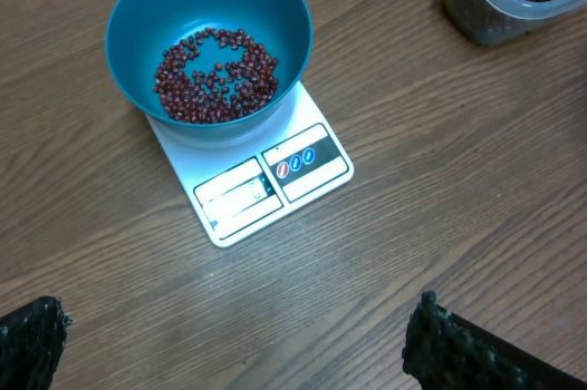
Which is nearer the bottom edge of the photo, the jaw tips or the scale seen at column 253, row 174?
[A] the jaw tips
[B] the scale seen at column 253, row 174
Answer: A
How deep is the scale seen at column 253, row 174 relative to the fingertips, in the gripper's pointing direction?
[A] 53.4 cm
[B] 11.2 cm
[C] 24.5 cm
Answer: C
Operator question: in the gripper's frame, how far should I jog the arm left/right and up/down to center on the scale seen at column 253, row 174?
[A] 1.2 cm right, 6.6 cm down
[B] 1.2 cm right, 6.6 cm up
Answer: A
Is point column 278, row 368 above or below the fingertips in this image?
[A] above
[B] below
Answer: B
